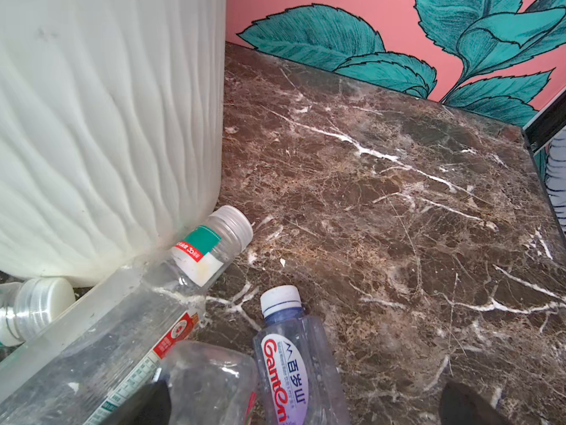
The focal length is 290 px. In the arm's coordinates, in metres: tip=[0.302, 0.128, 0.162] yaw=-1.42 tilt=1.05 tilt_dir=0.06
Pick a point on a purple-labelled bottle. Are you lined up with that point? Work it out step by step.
Purple-labelled bottle: at (302, 391)
Where the gripper would land, going straight down: (272, 417)
Gap right in the image ~ 0.017 m
Gap up in the image ~ 0.013 m
Image right, in the arm's axes = (cos(yaw), sin(yaw)) = (cos(-1.42), sin(-1.42)) = (0.150, -0.989)
Image up, in the arm's axes = (-sin(yaw), cos(yaw)) = (0.989, 0.150)
Move = gap right * image right + gap up * image up = 0.017 * (0.150, -0.989) + 0.013 * (0.989, 0.150) = (0.015, -0.015) m
Goal = tip + move = (0.302, 0.128) + (0.015, -0.015) = (0.317, 0.113) m
Distance to move = sqrt(0.015**2 + (-0.015)**2) = 0.021 m
Lined up (within 0.02 m)? 0.021 >= 0.02, so no
